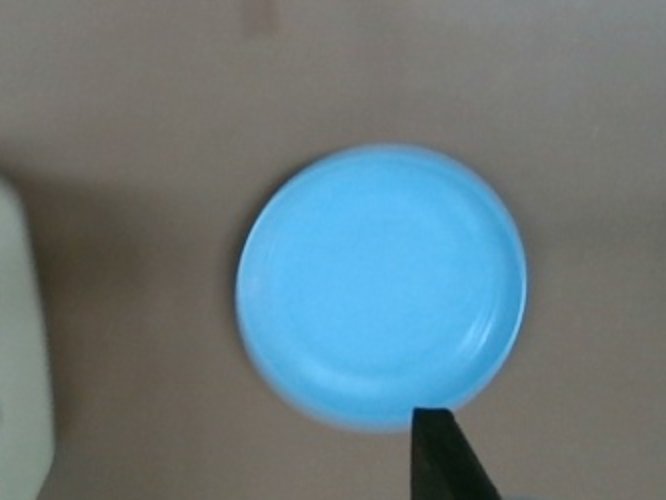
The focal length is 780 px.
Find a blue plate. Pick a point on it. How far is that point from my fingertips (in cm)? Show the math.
Where the fingertips would meet: at (187, 429), depth ≈ 16.4 cm
Blue plate: at (383, 269), depth ≈ 54.6 cm
Ahead = object depth − fingertip depth = 54.6 − 16.4 = 38.2 cm
Right of the fingertips ≈ 11.4 cm
Down from the fingertips ≈ 3.1 cm
Straight-line distance = √(ahead² + right² + down²) = √(38.2² + 11.4² + 3.1²) = 40.0 cm
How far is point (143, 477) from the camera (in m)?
0.58
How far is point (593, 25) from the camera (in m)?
0.53
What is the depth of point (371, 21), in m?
0.53
